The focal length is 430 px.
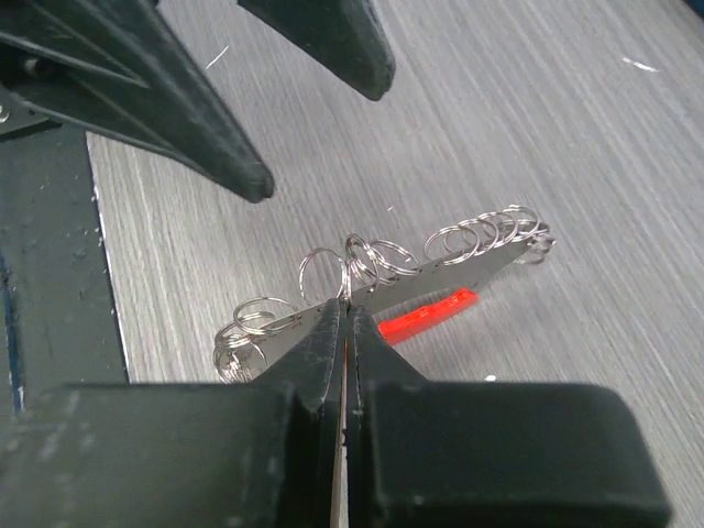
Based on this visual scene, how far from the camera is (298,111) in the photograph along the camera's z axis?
0.287m

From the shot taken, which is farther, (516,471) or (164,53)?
(164,53)

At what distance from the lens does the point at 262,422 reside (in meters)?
0.033

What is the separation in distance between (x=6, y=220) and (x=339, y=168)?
0.211 meters

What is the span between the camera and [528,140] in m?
0.275

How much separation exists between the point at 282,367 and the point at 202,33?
30.4 cm

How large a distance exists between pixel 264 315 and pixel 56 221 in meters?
0.151

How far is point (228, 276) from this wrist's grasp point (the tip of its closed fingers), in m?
0.126

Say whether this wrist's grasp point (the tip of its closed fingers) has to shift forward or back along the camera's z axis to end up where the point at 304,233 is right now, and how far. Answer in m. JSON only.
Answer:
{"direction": "forward", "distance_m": 0.111}

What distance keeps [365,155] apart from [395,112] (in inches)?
1.49

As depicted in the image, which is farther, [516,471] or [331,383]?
[331,383]

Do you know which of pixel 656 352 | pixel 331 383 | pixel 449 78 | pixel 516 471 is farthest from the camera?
pixel 449 78

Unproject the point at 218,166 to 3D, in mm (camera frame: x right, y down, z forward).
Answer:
(-35, -25, 112)

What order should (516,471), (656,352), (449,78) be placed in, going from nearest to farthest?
1. (516,471)
2. (656,352)
3. (449,78)

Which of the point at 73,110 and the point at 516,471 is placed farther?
the point at 73,110

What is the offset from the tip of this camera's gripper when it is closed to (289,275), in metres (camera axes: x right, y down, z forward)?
(-0.035, -0.011, 0.103)

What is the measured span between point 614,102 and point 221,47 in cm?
27.2

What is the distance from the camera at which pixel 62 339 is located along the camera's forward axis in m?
0.244

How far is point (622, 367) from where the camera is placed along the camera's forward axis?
23.1 centimetres

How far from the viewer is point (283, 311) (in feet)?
0.808

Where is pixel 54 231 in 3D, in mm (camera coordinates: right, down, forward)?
(-185, -20, 264)

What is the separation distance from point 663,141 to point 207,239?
0.964 feet

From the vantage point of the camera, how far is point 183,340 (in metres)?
0.243

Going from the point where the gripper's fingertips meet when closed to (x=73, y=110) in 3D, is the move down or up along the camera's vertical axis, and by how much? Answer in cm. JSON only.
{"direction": "up", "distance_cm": 6.1}

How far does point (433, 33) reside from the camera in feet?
0.994

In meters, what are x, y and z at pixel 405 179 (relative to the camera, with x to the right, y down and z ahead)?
(0.032, -0.052, 0.269)

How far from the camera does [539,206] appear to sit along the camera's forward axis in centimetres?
26.1
